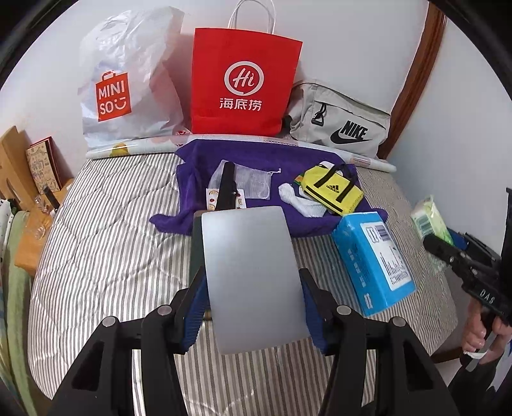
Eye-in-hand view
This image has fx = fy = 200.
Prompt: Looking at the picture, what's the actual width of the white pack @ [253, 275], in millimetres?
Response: Best guess: 50 mm.

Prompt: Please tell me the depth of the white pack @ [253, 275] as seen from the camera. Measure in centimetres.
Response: Somewhere near 9.9 cm.

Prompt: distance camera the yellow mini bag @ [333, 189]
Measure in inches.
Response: About 12.7 in.

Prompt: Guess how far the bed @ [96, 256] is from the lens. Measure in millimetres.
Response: Close to 224 mm.

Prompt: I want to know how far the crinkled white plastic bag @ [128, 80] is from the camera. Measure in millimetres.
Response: Roughly 241 mm.

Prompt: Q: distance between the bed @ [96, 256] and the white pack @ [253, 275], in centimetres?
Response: The distance is about 26.8 cm.

